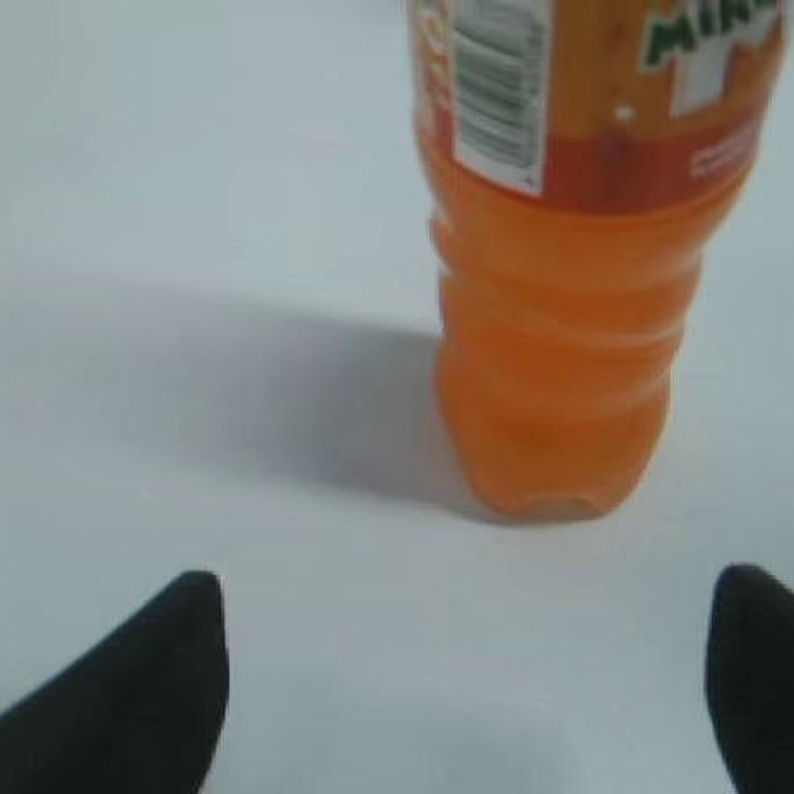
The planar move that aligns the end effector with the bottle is 0.8 inches to the right and 1.1 inches up.
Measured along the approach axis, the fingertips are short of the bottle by 2.3 inches.
